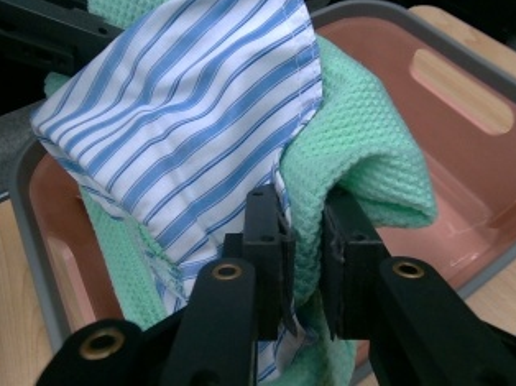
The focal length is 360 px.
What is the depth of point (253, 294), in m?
0.06
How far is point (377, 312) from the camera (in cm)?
7.1
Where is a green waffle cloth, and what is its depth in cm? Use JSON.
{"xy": [354, 151], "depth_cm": 8.6}
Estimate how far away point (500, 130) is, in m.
0.23
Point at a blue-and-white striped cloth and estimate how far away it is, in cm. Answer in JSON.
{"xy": [166, 127], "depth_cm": 10.7}
